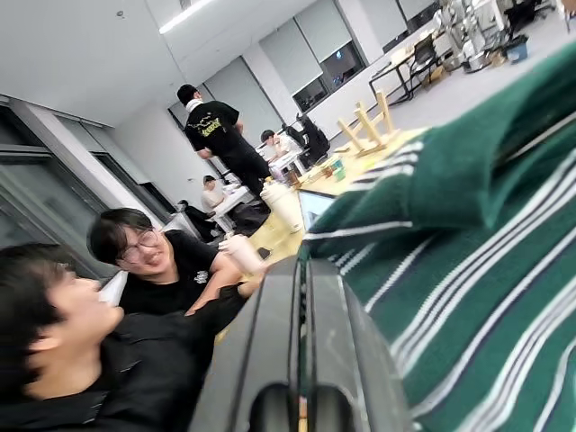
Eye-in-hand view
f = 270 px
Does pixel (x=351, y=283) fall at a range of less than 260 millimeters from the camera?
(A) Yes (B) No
A
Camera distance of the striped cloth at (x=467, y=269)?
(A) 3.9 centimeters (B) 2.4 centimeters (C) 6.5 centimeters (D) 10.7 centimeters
D
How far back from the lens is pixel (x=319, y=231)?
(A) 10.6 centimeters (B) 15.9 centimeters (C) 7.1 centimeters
A
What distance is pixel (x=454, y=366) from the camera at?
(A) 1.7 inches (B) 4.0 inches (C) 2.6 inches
B
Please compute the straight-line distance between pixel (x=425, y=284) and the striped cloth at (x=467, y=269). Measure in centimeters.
1.7 centimeters
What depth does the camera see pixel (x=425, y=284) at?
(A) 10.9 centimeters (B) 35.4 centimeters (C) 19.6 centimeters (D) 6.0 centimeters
A
